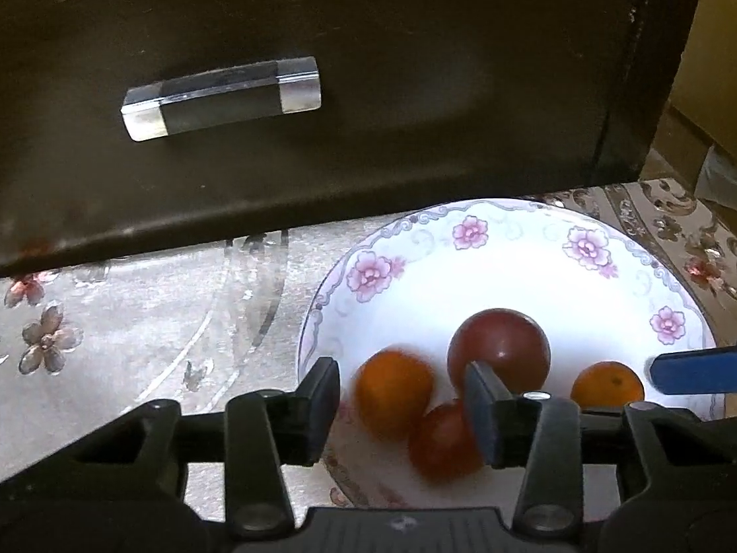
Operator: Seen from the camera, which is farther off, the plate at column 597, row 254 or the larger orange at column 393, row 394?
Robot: The plate, I'd say.
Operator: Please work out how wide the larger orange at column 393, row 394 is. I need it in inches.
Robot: Somewhere near 1.2in.
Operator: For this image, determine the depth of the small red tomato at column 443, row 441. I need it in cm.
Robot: It's roughly 16.7cm from the lens.
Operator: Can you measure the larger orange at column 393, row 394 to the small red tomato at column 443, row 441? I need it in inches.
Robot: Straight line: 1.0in.
